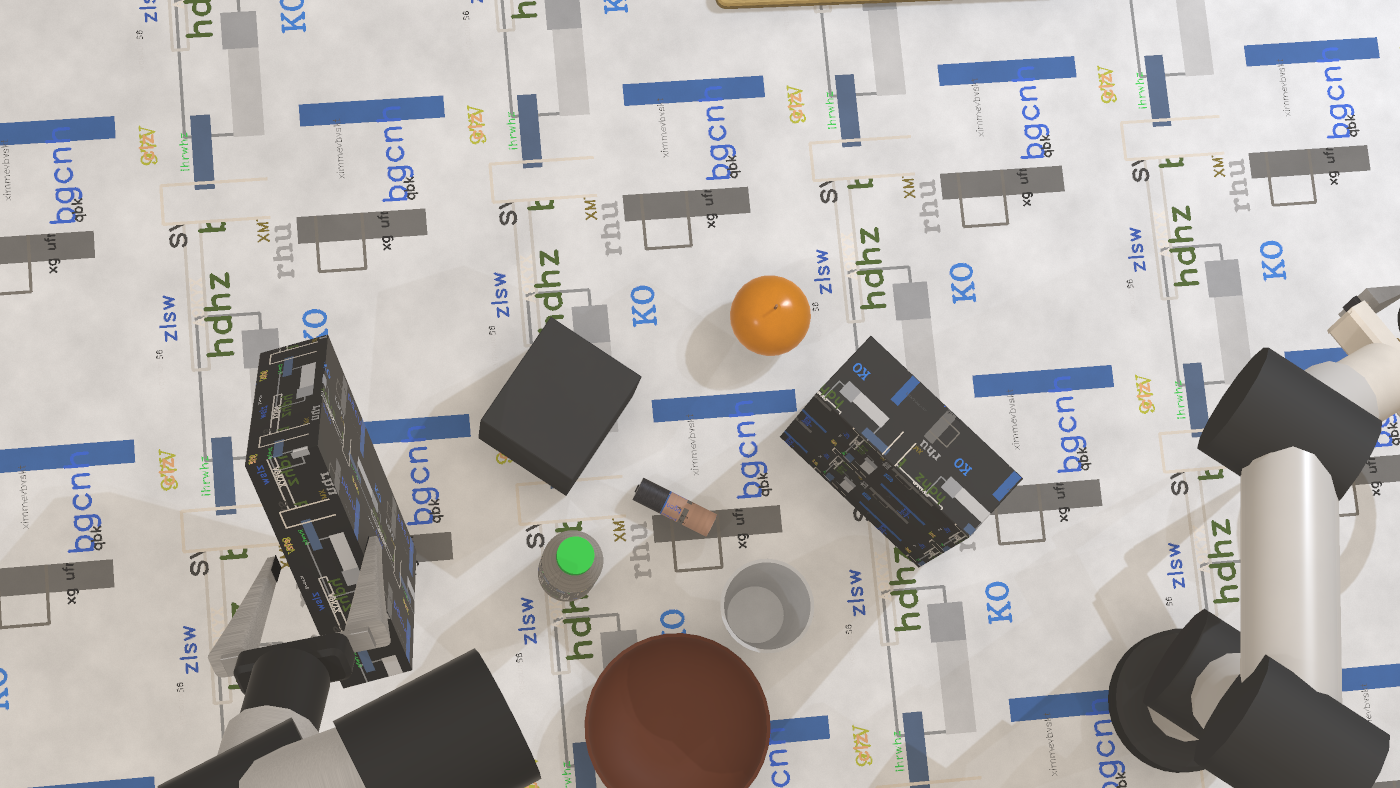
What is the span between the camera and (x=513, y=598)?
88.46 inches

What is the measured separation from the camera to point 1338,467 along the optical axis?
193.8 cm

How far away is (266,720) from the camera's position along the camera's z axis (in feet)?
6.030

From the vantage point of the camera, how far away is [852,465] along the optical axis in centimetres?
217.6

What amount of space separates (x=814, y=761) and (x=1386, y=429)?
23.04 inches

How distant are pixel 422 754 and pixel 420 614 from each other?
59.8 centimetres

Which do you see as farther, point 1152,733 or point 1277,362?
point 1152,733

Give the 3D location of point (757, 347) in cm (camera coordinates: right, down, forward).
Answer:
(4.9, -3.9, 226.1)

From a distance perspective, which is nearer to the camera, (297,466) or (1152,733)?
(297,466)

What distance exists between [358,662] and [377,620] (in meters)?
0.150

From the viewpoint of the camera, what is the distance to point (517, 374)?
7.163ft

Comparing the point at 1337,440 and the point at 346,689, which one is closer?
the point at 1337,440

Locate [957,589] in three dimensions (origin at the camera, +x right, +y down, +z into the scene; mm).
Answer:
(220, 167, 2286)

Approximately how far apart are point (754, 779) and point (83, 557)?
584 mm

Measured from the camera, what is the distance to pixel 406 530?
7.250 ft

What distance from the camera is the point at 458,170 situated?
2.305 meters

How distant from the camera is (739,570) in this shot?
218.6 centimetres

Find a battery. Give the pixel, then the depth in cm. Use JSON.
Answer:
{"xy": [674, 507], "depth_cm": 225.3}
